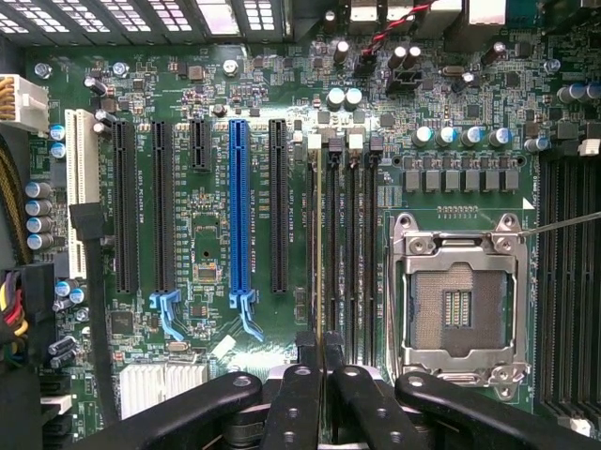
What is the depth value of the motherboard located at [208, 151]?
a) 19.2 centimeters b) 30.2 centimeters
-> a
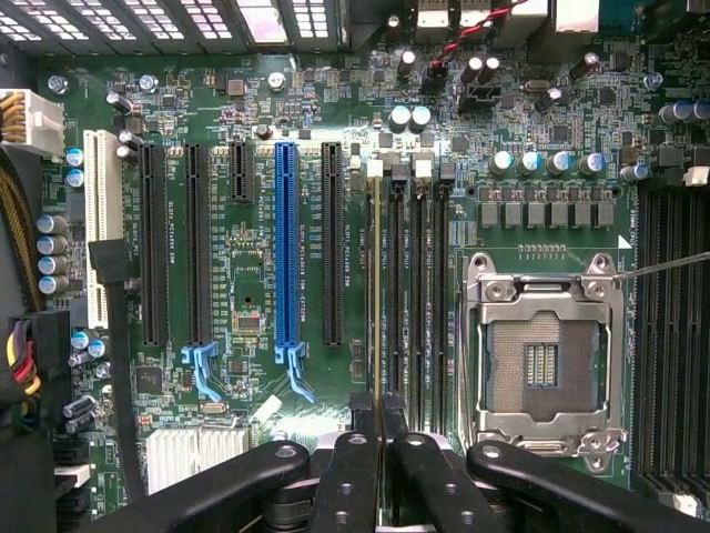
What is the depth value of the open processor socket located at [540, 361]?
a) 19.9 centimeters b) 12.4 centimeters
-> a
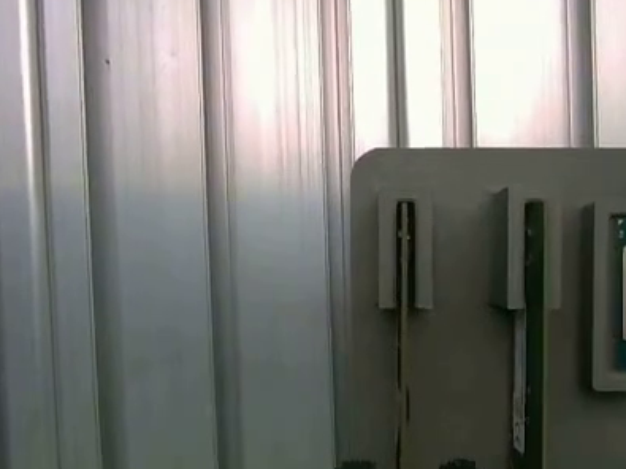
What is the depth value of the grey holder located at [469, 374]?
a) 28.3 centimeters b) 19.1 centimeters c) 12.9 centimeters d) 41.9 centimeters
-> b
